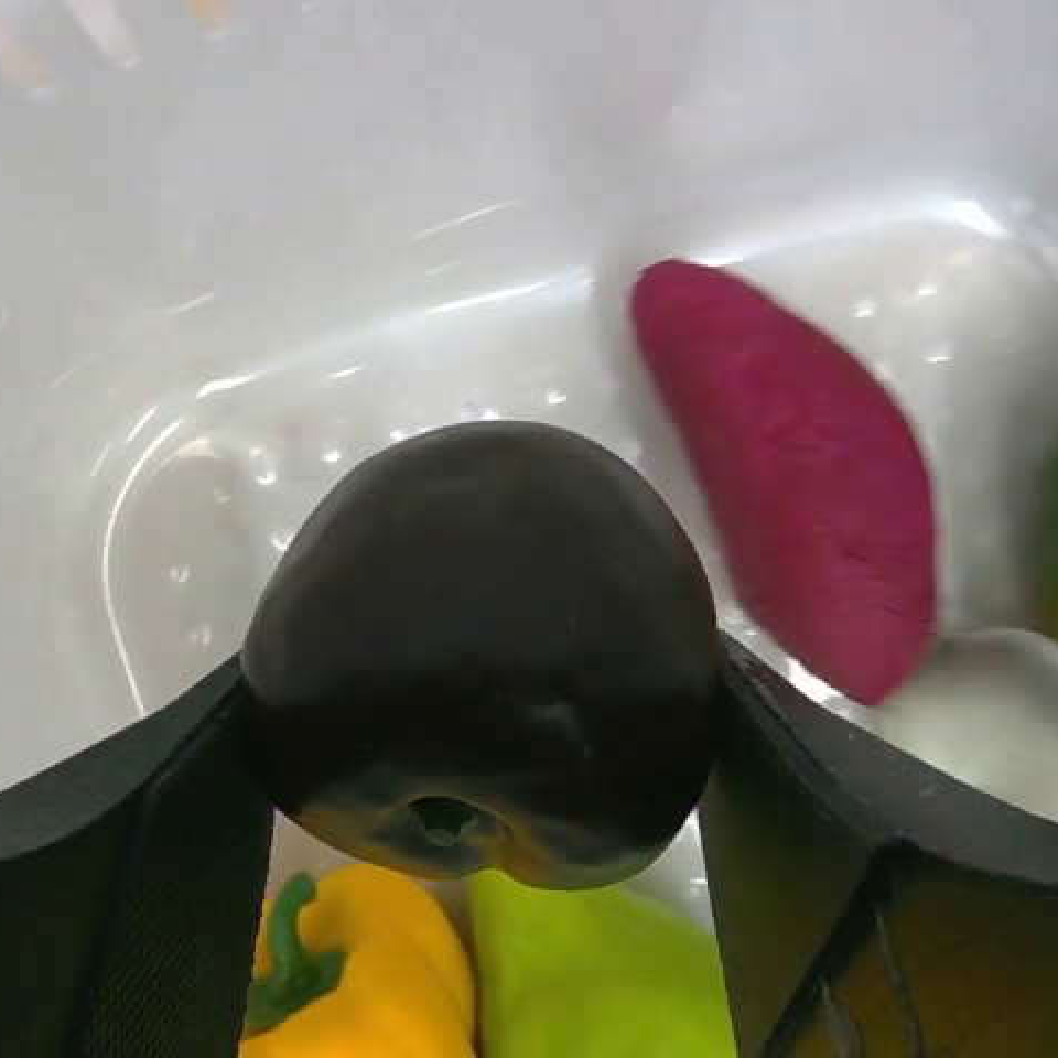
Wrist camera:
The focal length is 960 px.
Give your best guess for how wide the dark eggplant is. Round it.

6cm

